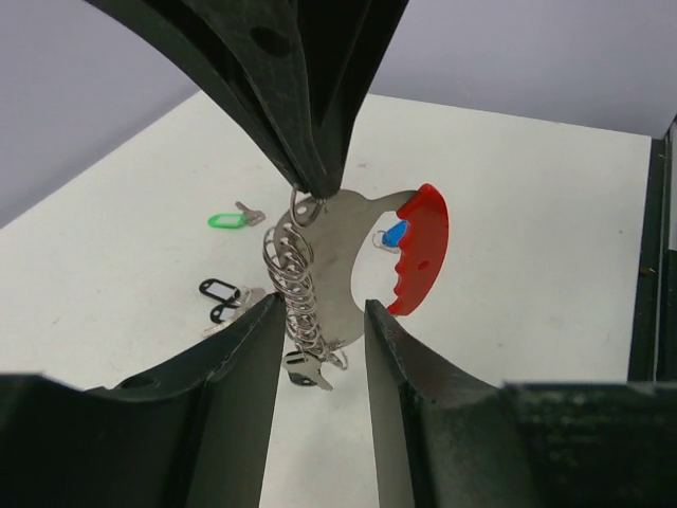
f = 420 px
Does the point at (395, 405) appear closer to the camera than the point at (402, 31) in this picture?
Yes.
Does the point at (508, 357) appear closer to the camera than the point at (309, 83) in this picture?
No.
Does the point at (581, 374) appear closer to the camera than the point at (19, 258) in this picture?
Yes.
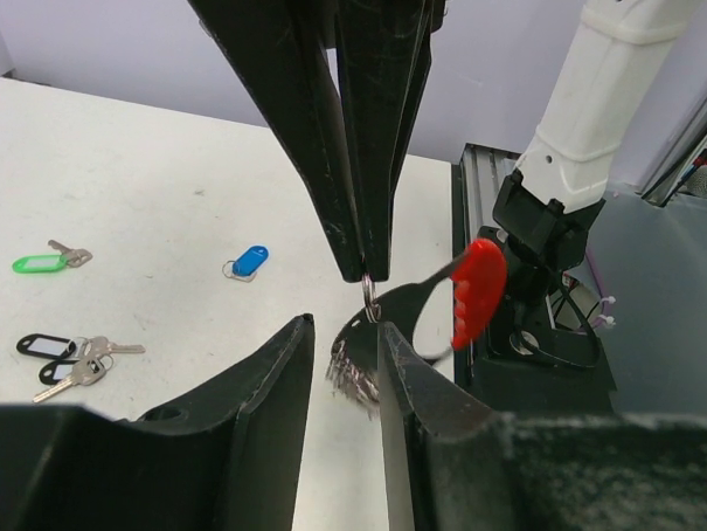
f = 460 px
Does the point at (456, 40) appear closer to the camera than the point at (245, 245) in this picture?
No.
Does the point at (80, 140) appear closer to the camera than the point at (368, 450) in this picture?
No.
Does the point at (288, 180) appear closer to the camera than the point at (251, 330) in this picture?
No.
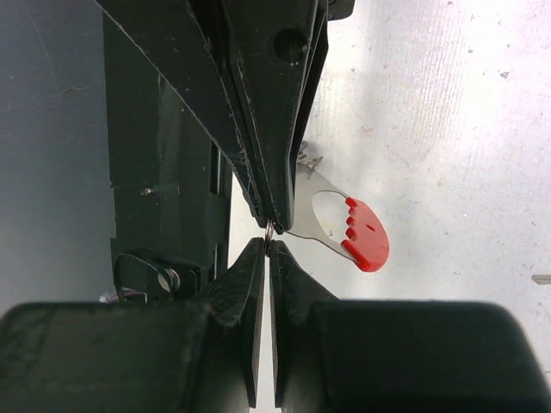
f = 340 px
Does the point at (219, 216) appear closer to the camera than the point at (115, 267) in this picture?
Yes.
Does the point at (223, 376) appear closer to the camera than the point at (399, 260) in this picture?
Yes.
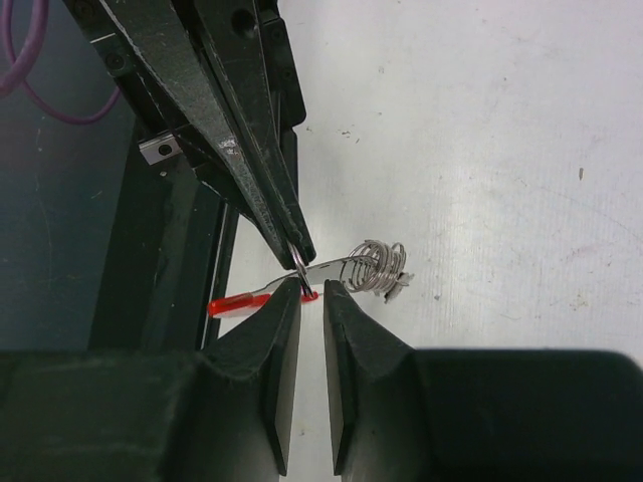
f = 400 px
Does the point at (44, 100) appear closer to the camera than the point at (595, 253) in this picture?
No.
